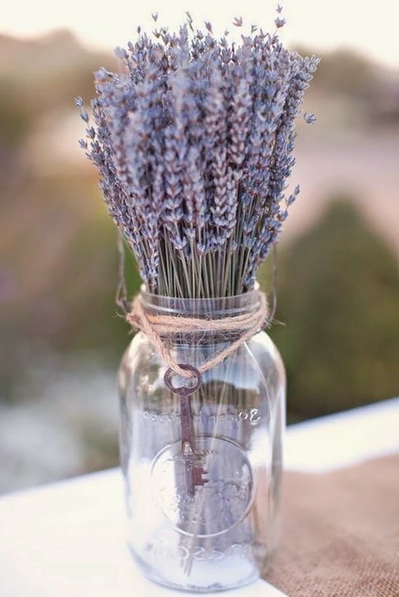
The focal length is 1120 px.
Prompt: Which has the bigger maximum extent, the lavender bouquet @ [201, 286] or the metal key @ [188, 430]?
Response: The lavender bouquet.

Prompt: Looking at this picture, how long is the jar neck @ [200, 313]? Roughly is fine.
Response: 65 mm.

